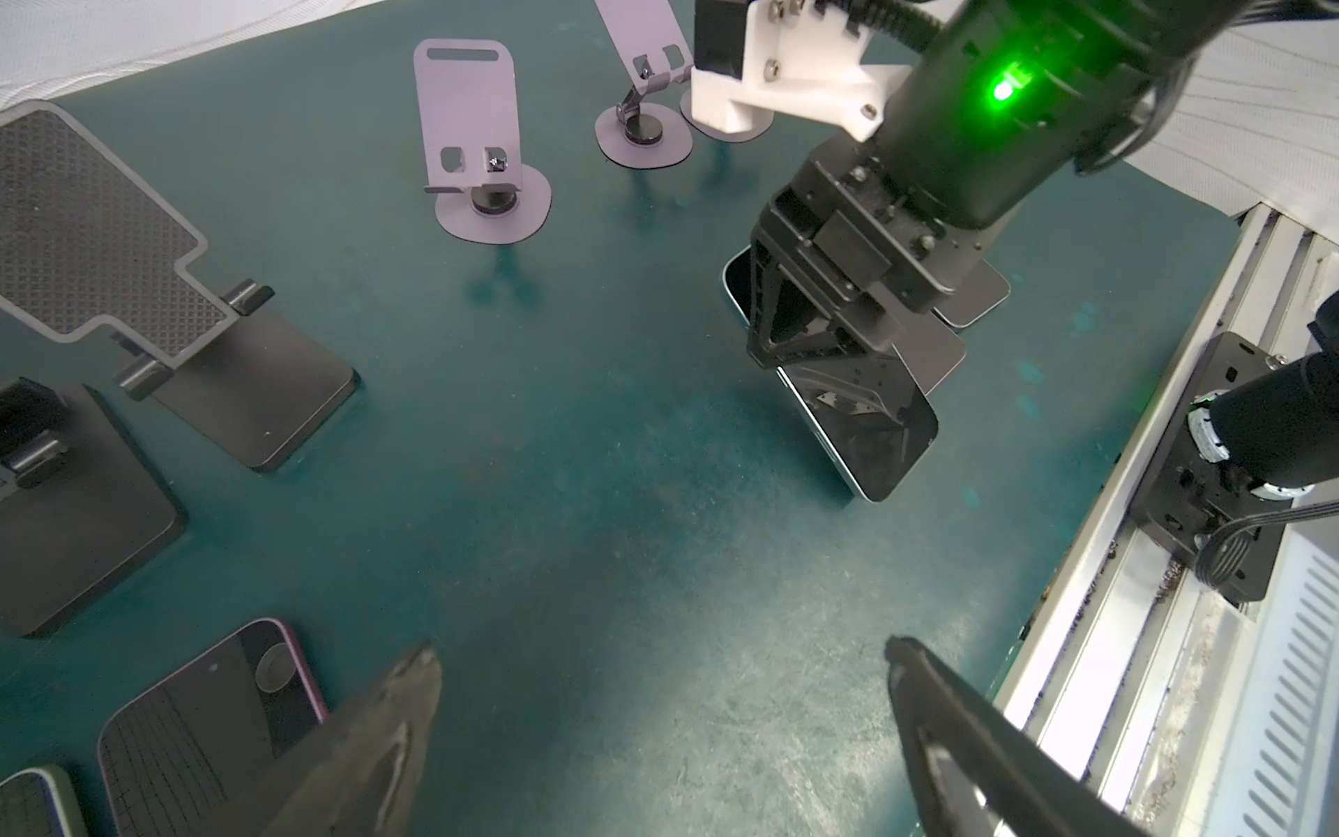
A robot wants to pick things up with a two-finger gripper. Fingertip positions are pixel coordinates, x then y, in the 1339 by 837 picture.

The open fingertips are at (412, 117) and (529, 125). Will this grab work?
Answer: Yes

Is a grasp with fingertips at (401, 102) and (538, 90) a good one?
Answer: Yes

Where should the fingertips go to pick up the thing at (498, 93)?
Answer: [[410, 114], [531, 114]]

